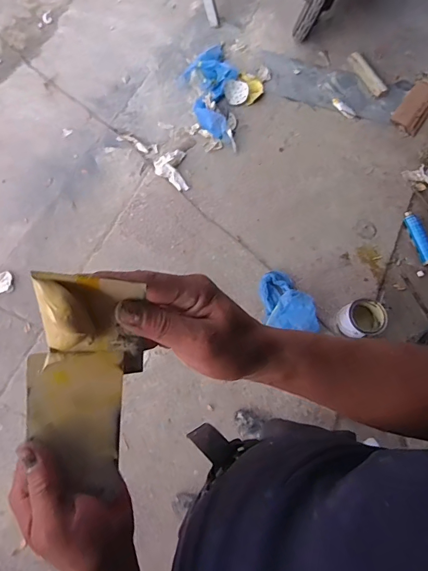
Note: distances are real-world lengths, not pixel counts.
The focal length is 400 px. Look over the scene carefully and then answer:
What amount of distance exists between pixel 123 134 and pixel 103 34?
3.036ft

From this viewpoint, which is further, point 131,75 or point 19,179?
point 131,75

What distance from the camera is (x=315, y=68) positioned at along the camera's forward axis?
84.09 inches

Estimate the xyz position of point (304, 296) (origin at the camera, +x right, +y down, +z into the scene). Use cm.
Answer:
(35.8, 4.4, 156.8)

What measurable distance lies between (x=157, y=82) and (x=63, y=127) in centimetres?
54.8

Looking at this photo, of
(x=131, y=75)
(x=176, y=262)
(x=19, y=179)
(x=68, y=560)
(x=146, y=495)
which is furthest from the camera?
(x=131, y=75)

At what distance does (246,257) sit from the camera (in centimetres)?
174.3

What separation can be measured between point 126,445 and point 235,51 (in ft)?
6.772

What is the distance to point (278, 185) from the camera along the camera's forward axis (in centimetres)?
188.7

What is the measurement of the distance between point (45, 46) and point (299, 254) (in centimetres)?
203.3

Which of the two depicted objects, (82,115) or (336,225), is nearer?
(336,225)

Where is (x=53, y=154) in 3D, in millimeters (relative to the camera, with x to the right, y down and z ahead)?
(-775, -631, 1917)

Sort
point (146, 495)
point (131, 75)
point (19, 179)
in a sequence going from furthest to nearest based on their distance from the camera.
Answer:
point (131, 75) > point (19, 179) > point (146, 495)

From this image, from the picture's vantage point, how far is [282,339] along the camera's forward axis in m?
0.345

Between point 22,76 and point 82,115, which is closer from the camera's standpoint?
point 82,115

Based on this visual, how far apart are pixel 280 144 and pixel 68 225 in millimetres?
1079

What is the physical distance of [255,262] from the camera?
1.739 meters

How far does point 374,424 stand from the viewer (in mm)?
407

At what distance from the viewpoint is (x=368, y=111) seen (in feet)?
6.794

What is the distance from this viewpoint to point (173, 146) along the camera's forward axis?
1.899 metres

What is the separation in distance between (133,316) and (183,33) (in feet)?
7.903

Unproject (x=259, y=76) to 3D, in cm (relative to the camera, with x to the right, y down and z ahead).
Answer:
(23.7, -109.9, 208.6)

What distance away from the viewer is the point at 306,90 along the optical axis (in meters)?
2.091
